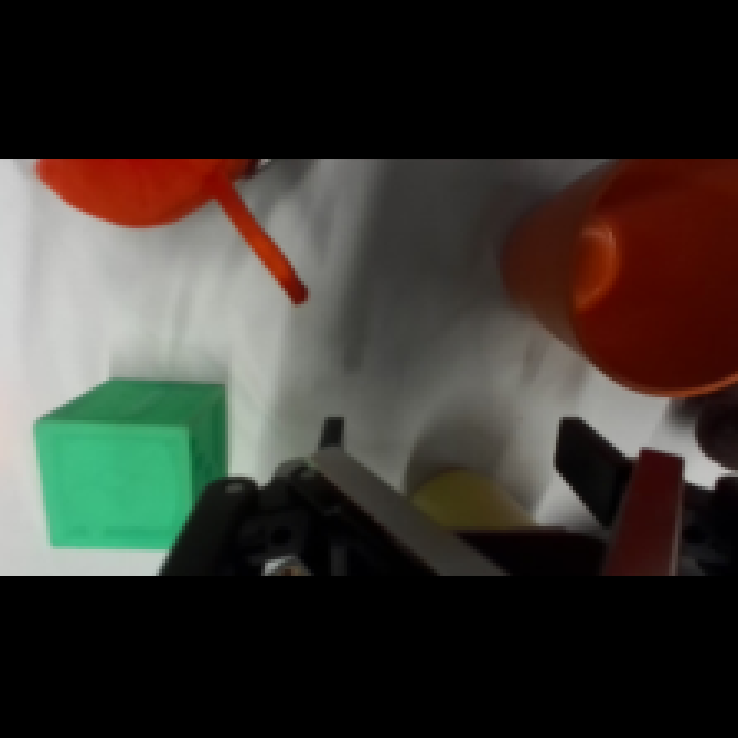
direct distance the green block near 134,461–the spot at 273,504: 88mm
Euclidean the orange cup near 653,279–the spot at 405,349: 114mm
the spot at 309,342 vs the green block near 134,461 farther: the spot at 309,342
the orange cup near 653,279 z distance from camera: 175mm
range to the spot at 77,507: 162mm
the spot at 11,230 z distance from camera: 180mm
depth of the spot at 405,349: 203mm
